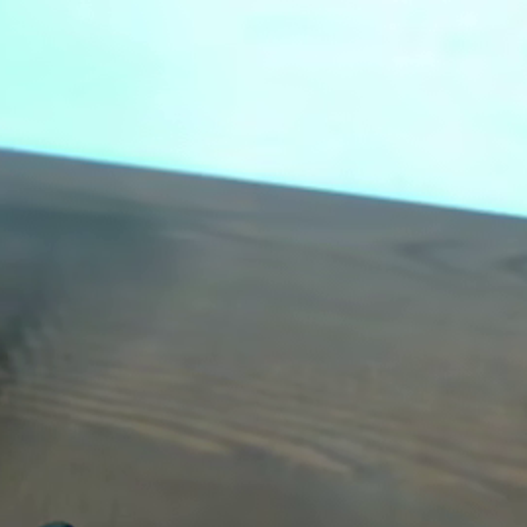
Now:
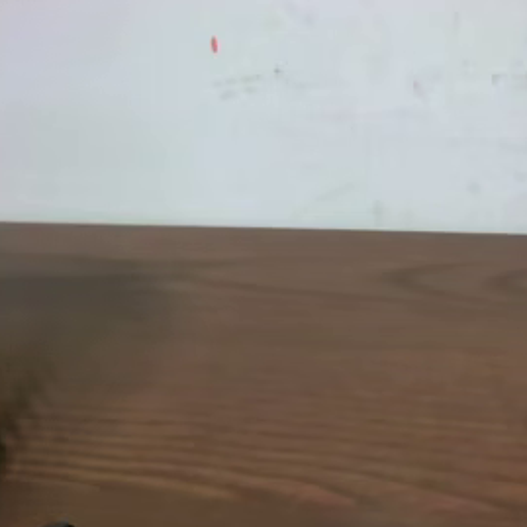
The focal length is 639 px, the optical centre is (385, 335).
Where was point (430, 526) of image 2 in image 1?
[422, 500]
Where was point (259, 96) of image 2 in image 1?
[283, 48]
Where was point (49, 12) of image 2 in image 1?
out of view
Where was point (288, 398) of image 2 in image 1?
[288, 358]
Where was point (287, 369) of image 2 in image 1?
[288, 329]
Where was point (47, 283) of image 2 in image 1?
[49, 217]
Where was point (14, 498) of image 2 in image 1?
[0, 431]
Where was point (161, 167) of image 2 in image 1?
[175, 111]
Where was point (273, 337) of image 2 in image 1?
[276, 296]
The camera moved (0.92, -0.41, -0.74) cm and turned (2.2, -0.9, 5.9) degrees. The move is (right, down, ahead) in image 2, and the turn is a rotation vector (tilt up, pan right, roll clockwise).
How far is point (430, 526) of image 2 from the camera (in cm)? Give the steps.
Same point in image 1: (422, 500)
Lens distortion: small
Without the rotation = (422, 500) rotated by (-2.2, 0.9, -5.9) degrees = (451, 521)
Shift in x = 451 − 430 = 21 px
Pixels from centre = 451 − 385 = 66 px
Depth = (focal length × move right − pixels from centre × move ahead) ÷ shift = (639 × 0.92 − 66 × (-0.74)) ÷ 21 = (587.88 − (-48.84)) ÷ 21 = 636.72 ÷ 21 = 30.3 cm
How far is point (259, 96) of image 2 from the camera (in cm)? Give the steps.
Same point in image 1: (283, 48)
Lens distortion: small
Without the rotation = (283, 48) rotated by (-2.2, 0.9, -5.9) degrees = (268, 89)
Shift in x = 268 − 259 = 9 px, too small to triangulate
Depth by eye ≈ 55.7 cm
